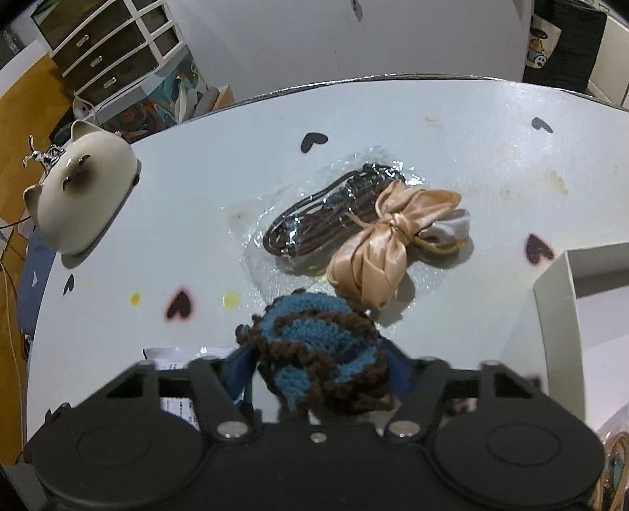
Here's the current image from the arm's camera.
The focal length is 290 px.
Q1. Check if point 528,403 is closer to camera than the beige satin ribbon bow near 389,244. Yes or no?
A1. Yes

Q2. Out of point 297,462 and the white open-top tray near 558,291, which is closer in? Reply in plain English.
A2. Comparing point 297,462 and the white open-top tray near 558,291, the smaller distance from the camera belongs to point 297,462.

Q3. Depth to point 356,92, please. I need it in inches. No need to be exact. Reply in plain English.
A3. The camera sees point 356,92 at a depth of 12 inches.

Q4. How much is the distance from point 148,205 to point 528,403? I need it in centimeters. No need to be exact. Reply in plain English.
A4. Going straight from point 148,205 to point 528,403 covers 37 centimeters.

